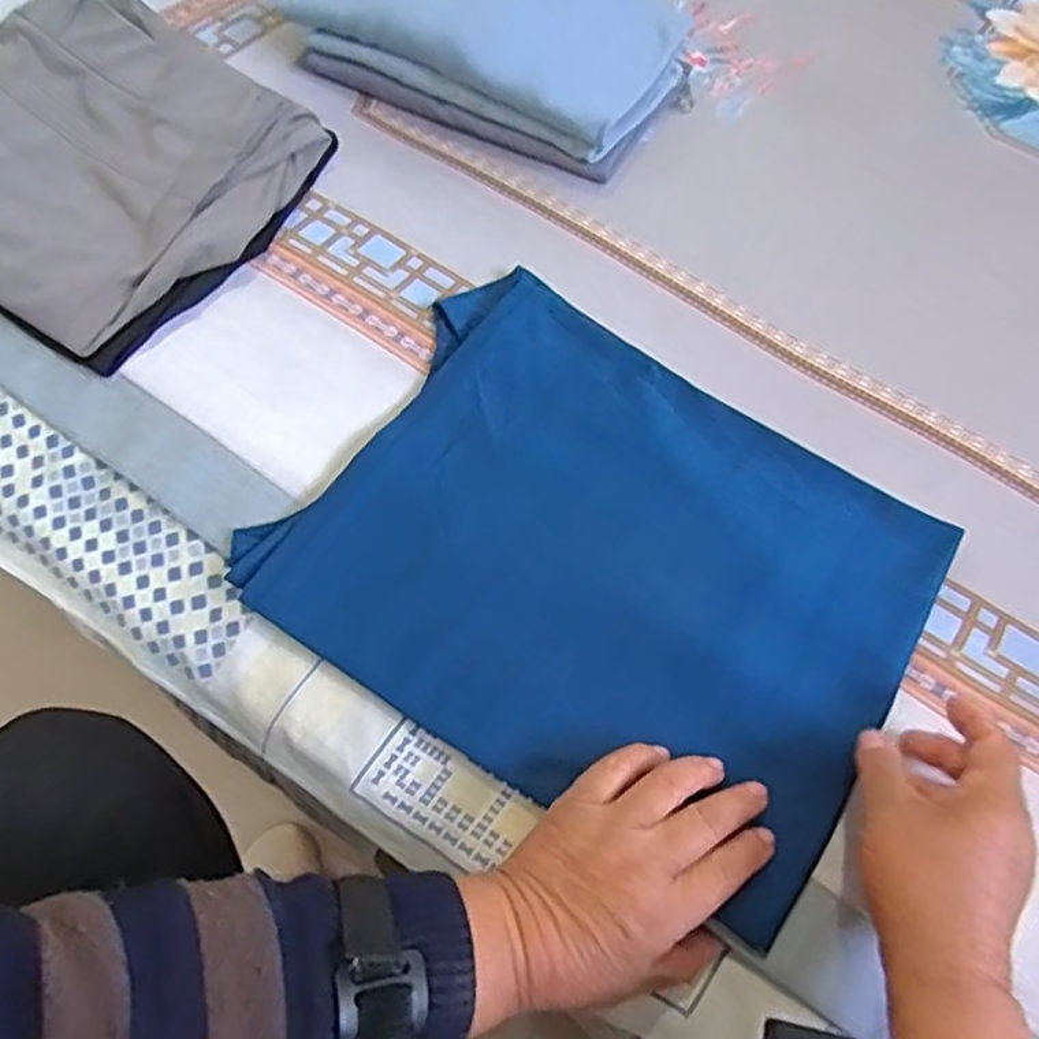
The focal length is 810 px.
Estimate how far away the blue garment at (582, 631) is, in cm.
46.0
